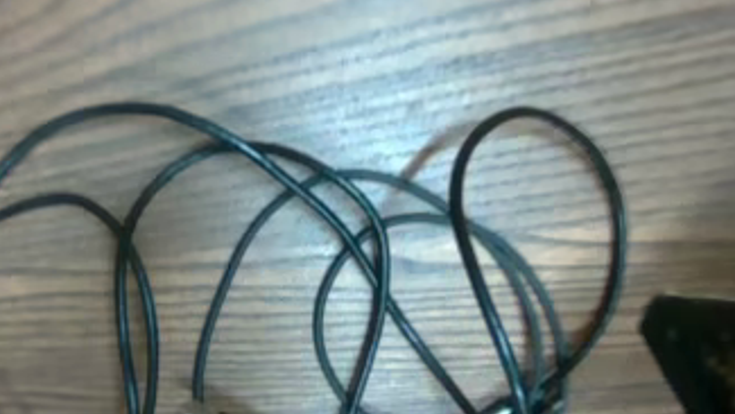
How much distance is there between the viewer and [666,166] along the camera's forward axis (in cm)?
34.9

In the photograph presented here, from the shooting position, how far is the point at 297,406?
0.320m

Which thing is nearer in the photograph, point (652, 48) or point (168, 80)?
point (168, 80)

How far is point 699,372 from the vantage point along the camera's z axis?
0.247 meters

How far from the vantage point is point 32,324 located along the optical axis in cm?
30.1

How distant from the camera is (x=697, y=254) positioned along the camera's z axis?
0.352 meters

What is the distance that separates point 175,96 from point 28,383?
13.9 centimetres

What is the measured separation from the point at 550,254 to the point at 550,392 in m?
0.063

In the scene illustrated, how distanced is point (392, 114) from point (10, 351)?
19.5 cm

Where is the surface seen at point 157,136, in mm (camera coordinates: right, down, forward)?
(-91, -30, 310)

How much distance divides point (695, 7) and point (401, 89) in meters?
0.142

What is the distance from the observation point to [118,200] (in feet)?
1.008

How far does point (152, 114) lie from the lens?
1.013 feet

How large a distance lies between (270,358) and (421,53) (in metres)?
0.150

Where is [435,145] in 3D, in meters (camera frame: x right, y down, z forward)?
(0.029, -0.027, 0.331)

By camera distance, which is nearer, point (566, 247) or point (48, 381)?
point (48, 381)

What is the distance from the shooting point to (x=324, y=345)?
1.058 ft

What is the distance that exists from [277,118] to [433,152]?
7.0cm

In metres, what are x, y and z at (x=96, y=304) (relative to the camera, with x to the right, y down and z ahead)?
(-0.117, 0.042, 0.305)

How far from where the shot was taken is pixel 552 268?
34.0cm

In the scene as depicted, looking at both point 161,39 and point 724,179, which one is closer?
point 161,39
